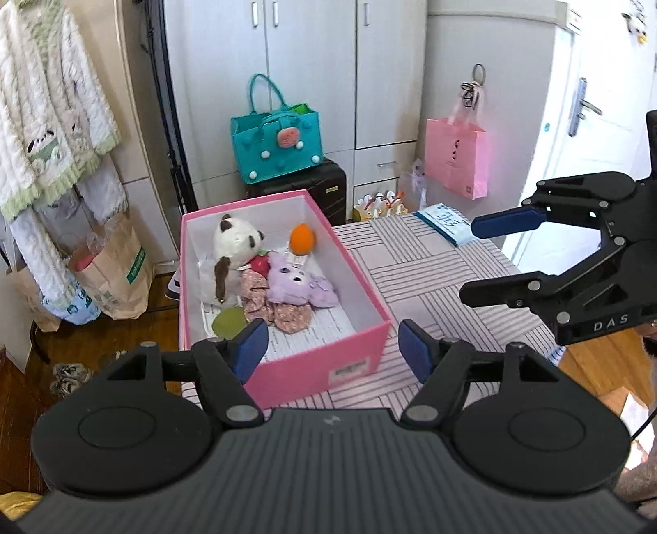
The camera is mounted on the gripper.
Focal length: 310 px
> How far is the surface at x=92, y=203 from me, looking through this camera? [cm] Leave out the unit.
90.8
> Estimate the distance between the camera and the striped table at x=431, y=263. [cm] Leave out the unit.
52.1
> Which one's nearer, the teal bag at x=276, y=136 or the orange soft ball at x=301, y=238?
orange soft ball
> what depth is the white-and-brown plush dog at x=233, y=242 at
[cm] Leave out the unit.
41.6
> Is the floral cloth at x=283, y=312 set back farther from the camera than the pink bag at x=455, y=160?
no
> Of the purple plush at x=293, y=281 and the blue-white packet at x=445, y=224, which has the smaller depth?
purple plush
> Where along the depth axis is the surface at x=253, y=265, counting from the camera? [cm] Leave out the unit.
45.0
